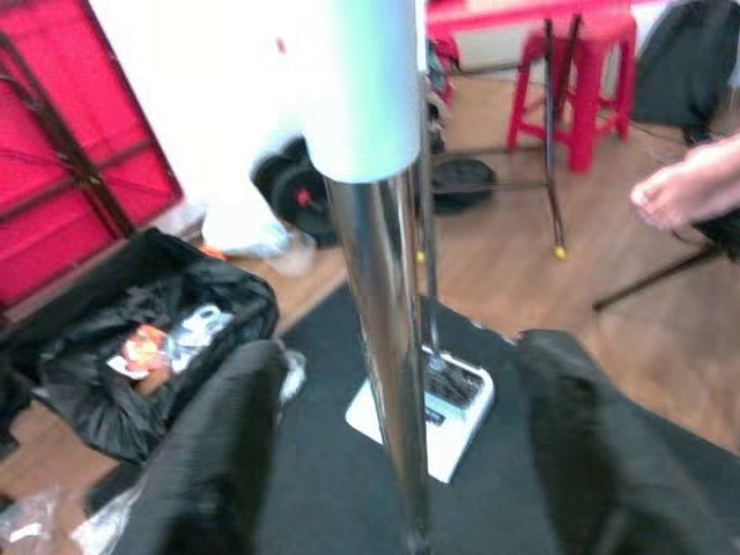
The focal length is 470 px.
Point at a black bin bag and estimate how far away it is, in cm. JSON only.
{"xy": [197, 280], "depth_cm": 112.7}
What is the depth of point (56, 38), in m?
1.106
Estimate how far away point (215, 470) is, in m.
0.066
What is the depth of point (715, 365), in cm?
103.9
